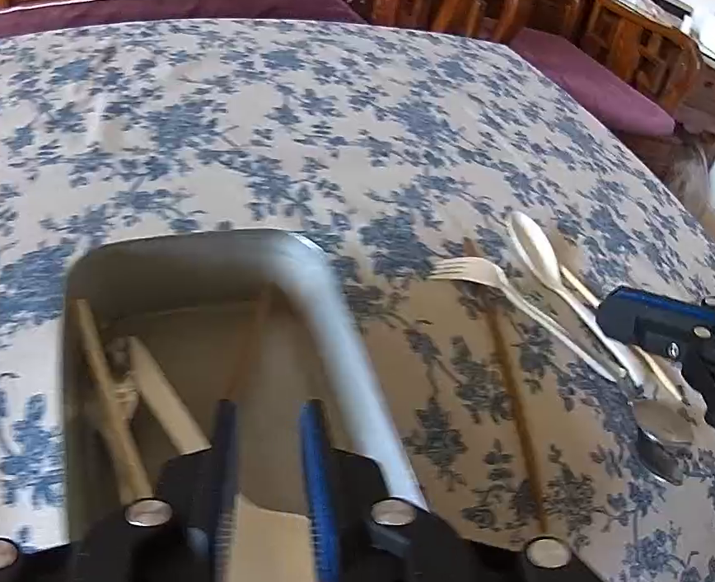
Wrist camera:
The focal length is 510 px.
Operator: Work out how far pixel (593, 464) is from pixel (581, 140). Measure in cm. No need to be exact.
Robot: 44 cm.
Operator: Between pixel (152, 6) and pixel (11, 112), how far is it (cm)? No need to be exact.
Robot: 73 cm.
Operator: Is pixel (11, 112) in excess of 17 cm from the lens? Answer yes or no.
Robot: Yes.
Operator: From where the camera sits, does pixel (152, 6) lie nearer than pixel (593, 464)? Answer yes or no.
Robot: No.
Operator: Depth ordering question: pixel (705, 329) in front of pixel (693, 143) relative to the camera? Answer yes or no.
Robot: Yes.
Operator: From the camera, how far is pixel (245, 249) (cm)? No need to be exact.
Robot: 25 cm.
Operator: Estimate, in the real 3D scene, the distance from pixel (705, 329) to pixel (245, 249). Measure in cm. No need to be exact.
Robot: 21 cm.
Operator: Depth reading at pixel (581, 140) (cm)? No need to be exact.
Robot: 56 cm.
